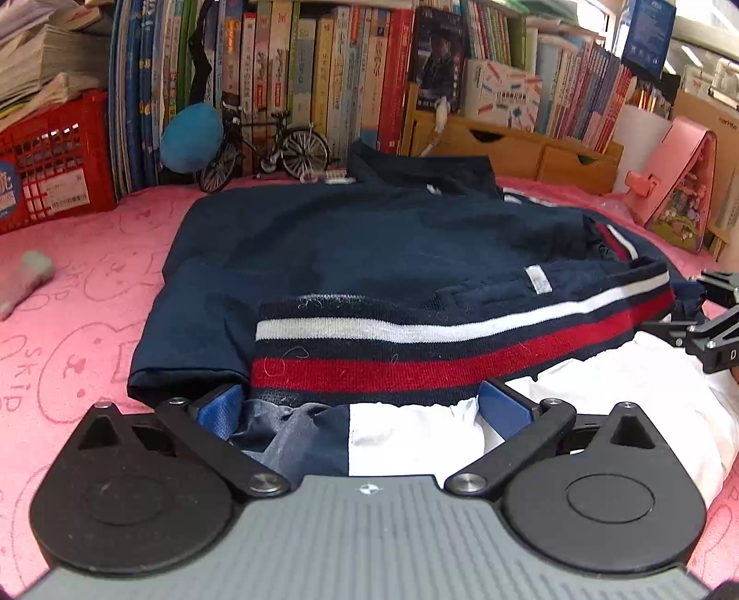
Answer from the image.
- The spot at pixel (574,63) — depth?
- 393 mm.
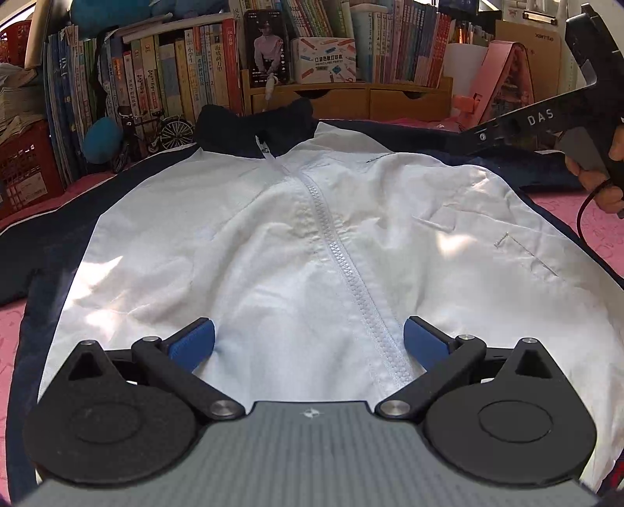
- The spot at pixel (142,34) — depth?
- 316 mm.
